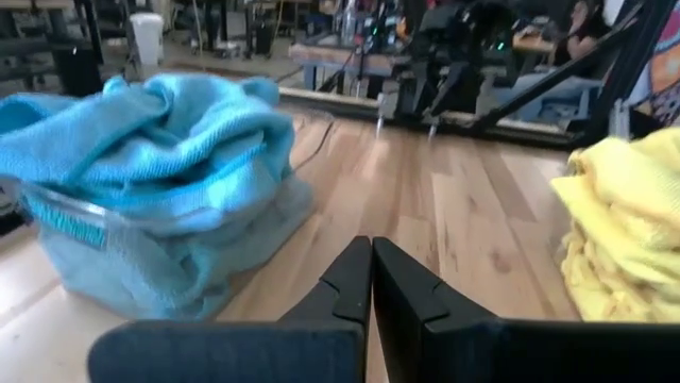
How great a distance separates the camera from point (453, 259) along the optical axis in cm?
35.2

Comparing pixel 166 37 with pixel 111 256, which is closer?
pixel 111 256

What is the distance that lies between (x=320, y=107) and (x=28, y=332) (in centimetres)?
60.7

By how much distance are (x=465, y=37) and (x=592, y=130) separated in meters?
0.38

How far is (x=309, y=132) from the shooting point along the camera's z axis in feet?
2.08

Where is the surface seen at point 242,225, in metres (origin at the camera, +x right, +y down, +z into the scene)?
(-0.076, 0.023, 0.263)

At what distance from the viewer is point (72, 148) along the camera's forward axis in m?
0.21

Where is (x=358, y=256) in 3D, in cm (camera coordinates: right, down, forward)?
(0.4, 1.6, 8.8)

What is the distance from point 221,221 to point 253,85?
0.618 ft

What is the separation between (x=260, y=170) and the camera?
21.6 centimetres

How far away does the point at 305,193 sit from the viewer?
0.40 meters

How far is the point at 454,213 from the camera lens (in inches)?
16.99

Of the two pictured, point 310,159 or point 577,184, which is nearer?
point 577,184

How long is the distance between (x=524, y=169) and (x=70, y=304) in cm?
61.2

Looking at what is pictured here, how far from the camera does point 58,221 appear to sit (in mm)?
209

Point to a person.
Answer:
[579,26]

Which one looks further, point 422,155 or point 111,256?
point 422,155

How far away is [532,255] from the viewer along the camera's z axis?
1.205ft
